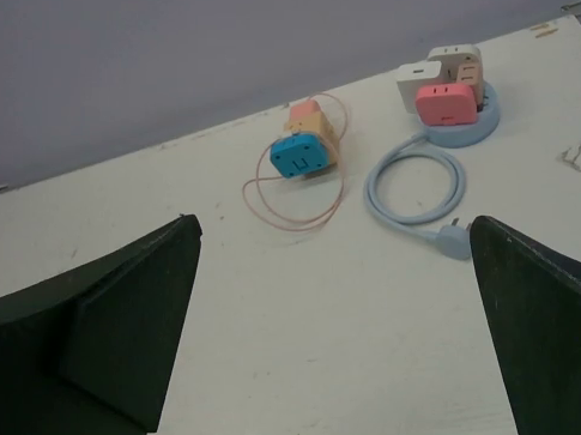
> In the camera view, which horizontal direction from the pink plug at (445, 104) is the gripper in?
Left
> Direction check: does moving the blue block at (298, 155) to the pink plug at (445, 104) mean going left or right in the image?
Right
